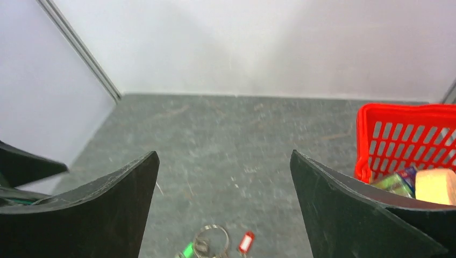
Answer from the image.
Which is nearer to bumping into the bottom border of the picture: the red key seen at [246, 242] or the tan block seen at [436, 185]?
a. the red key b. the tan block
a

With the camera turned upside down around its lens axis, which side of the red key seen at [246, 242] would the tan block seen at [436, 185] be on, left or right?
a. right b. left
b

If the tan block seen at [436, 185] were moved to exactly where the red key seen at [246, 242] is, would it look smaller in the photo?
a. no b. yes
b

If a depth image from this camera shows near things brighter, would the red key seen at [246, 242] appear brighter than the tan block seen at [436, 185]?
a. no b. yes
a

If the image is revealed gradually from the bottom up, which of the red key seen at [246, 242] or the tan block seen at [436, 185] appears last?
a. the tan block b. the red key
a

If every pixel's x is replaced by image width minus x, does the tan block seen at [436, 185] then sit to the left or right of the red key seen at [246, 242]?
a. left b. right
a

